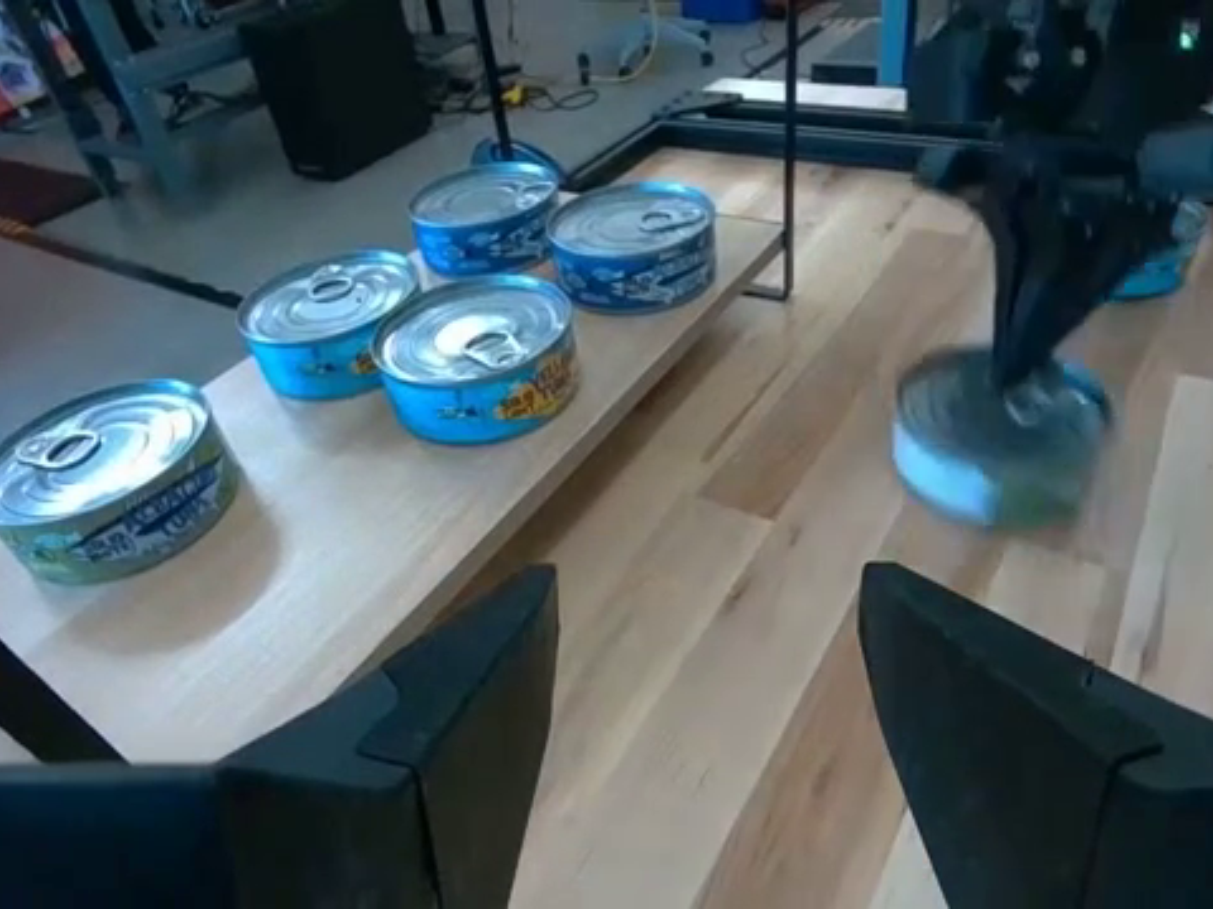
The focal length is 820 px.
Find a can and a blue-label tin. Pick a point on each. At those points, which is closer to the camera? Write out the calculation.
Can: at (102, 488), depth ≈ 28.8 cm
Blue-label tin: at (630, 231), depth ≈ 40.5 cm
Comparison: 28.8 < 40.5
Closer: can
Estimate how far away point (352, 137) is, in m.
3.188
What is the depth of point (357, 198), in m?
2.988
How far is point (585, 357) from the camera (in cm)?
37.9
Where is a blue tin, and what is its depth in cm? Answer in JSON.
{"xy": [312, 316], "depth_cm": 37.3}
